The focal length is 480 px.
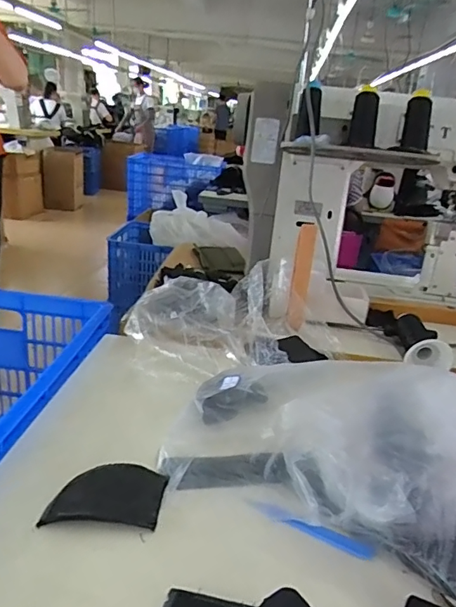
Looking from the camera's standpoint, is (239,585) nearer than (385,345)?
Yes

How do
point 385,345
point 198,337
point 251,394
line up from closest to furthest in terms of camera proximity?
point 251,394
point 198,337
point 385,345

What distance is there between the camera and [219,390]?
570mm

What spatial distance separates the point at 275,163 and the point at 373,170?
1.160 meters

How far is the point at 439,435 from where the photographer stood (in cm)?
43.5

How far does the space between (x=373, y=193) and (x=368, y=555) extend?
1.848 meters

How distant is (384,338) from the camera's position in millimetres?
865

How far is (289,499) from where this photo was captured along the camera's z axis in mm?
493

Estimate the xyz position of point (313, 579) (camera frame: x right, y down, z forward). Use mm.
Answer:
(75, 240, 420)

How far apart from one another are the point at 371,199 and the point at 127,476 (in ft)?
6.128

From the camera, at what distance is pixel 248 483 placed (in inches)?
20.34

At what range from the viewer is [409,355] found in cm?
78.3

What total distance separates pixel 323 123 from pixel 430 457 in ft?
2.359

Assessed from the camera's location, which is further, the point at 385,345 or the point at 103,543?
the point at 385,345

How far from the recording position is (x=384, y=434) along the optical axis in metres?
0.453

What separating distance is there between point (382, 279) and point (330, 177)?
319mm

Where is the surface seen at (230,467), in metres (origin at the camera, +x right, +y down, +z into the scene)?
(0.003, 0.182, 0.535)

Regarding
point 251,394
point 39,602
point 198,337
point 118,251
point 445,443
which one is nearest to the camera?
point 39,602

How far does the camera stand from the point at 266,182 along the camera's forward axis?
38.67 inches

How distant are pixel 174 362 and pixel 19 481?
26.4 cm

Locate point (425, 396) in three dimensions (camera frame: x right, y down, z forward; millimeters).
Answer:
(188, 88, 457)

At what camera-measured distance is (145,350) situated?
725mm

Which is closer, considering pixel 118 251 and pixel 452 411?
pixel 452 411
